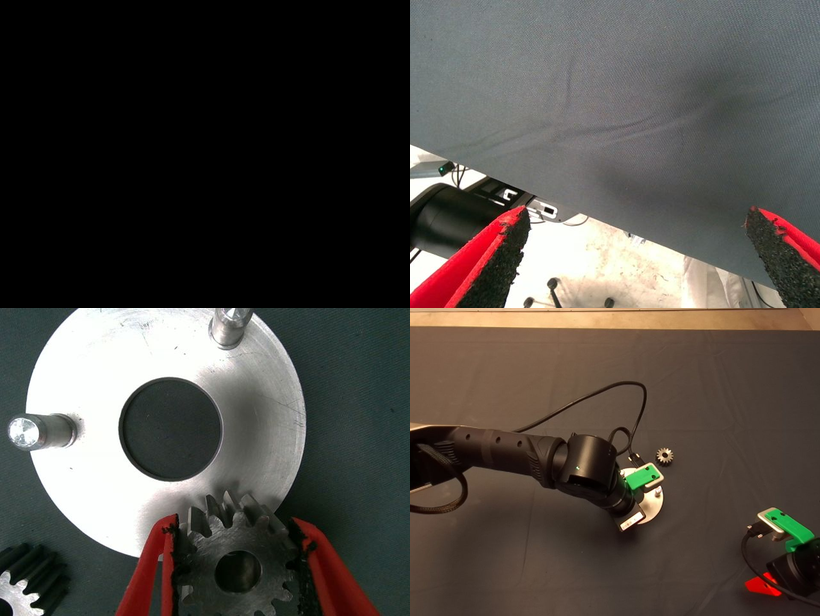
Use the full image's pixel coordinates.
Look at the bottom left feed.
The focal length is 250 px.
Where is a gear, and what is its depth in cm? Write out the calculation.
Location: (238, 565)
Endpoints: (182, 553), (296, 555)
Span in pixels = sqrt((296 - 182)**2 + (555 - 553)**2) = 114 px
Physical span ~ 3.7 cm
Depth = focal length * physical span / span in pixels = 250 * 3.7 / 114 = 8.1 cm
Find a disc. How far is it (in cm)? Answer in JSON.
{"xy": [256, 463], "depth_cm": 12.5}
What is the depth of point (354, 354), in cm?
12.7
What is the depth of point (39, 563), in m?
0.123
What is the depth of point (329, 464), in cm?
13.5
